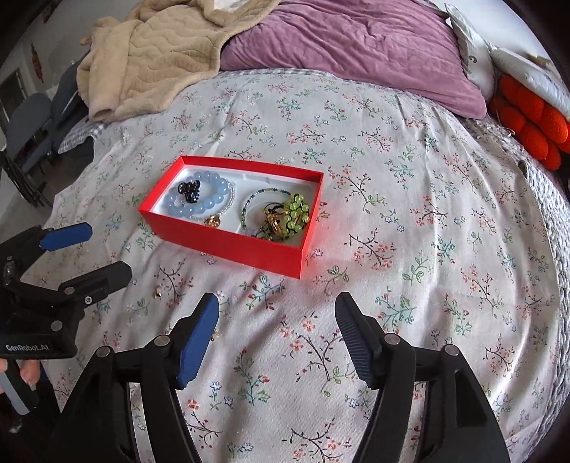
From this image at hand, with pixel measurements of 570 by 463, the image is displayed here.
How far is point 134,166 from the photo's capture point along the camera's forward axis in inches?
13.24

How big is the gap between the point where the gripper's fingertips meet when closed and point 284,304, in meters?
0.07

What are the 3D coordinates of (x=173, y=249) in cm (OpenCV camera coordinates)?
(-12.5, 1.1, 24.0)

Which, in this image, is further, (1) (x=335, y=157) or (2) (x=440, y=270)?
(1) (x=335, y=157)

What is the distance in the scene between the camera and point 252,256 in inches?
7.90

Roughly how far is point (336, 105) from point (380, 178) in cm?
17.5

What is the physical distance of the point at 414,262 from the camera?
0.662 feet

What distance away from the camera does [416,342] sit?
161mm

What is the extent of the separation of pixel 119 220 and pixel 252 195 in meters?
0.22

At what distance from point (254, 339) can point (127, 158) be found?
451mm

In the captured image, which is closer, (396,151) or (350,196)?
(350,196)

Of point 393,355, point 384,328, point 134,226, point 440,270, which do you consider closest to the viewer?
point 393,355

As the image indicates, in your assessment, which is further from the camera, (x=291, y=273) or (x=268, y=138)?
(x=268, y=138)

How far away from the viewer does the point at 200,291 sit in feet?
0.69

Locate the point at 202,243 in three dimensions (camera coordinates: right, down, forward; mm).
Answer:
(-78, 3, 215)

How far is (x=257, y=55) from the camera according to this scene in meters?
0.46

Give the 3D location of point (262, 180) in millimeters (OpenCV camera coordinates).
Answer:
(-18, -67, 237)

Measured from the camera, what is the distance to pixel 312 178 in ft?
0.72

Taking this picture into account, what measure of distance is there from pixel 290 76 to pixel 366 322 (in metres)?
0.52

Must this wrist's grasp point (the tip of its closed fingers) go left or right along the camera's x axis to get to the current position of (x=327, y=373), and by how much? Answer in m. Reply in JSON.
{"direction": "right", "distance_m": 0.041}

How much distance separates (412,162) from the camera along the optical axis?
276 millimetres

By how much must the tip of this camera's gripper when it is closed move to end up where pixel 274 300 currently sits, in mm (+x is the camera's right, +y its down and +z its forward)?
(-5, 19, 71)

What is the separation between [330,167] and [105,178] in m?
0.47

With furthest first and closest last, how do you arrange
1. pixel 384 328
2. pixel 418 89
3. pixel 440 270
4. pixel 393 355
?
pixel 418 89, pixel 440 270, pixel 384 328, pixel 393 355

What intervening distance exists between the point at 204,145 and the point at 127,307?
0.28 metres

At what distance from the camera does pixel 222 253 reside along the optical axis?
0.714 ft

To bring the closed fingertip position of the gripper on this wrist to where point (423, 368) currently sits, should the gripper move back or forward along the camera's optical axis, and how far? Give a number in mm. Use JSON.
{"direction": "back", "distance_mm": 72}
